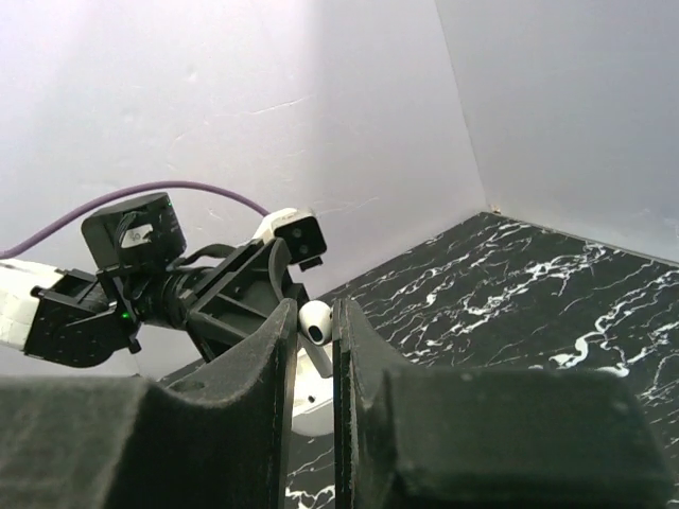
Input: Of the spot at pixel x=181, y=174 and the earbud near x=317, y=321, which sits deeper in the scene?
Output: The spot at pixel x=181, y=174
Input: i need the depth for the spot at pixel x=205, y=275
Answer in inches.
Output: 13.0 inches
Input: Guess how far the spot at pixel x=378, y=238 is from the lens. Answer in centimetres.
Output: 80.0 centimetres
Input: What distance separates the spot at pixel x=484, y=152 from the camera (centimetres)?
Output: 78.7 centimetres
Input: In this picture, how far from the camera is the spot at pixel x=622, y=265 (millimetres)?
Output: 527 millimetres
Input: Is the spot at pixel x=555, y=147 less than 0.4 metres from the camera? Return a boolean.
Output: False
